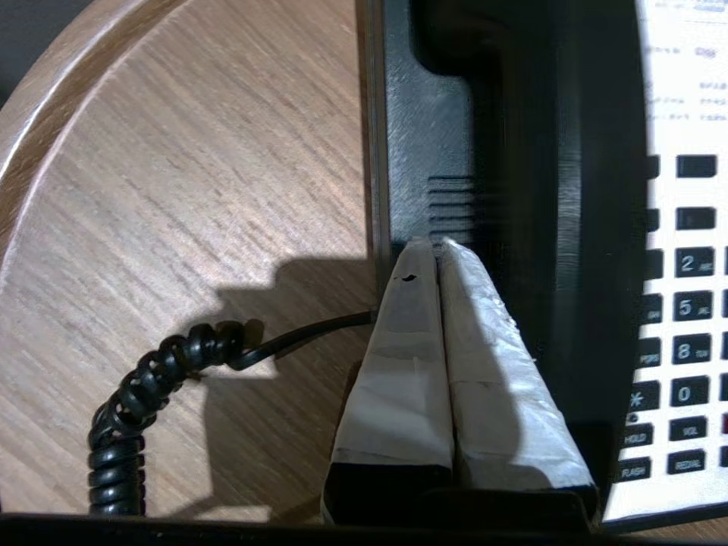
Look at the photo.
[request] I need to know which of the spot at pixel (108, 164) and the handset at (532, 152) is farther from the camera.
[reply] The spot at pixel (108, 164)
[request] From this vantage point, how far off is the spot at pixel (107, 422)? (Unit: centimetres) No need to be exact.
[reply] 17 cm
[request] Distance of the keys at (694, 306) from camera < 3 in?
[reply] Nope
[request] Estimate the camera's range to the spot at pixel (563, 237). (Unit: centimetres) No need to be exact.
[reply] 12 cm
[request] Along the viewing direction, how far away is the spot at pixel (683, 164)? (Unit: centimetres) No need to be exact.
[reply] 16 cm
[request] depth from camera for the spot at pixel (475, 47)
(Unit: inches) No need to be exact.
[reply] 5 in
